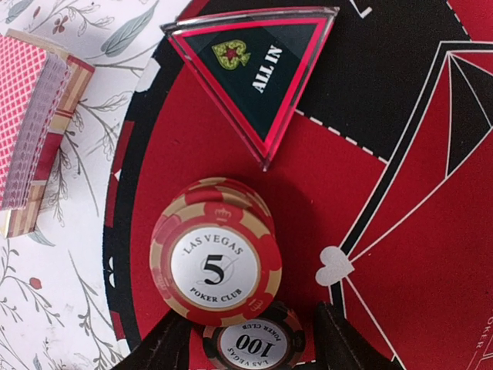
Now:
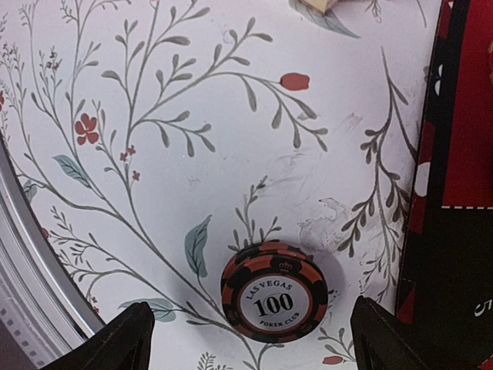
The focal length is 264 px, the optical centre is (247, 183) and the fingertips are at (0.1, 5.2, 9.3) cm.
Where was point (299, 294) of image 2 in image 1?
out of view
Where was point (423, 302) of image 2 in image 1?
out of view
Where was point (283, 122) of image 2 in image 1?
[40, 308]
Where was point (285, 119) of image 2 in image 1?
[40, 307]
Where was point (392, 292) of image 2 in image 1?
out of view
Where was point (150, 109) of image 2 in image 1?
out of view
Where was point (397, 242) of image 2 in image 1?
out of view
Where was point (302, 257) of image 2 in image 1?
out of view
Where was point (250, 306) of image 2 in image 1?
out of view
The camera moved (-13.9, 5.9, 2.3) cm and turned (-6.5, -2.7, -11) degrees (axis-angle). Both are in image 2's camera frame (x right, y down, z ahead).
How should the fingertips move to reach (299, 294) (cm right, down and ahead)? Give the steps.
Same point in image 1: out of view, so can't triangulate
Depth by eye: about 8.9 cm
Right of the camera: about 1.9 cm
Down from the camera: about 4.0 cm
Offset = (right, down, depth) - fingertips = (1.9, 4.0, 8.9) - (0.1, 5.2, 9.3) = (1.8, -1.2, -0.4) cm
Between the fingers? maybe
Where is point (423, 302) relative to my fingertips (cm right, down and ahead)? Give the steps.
Same point in image 1: out of view, so can't triangulate
Depth by eye: about 9.7 cm
Right of the camera: about 8.3 cm
Down from the camera: about 5.6 cm
Offset = (right, down, depth) - fingertips = (8.3, 5.6, 9.7) - (0.1, 5.2, 9.3) = (8.2, 0.4, 0.4) cm
Between the fingers? no
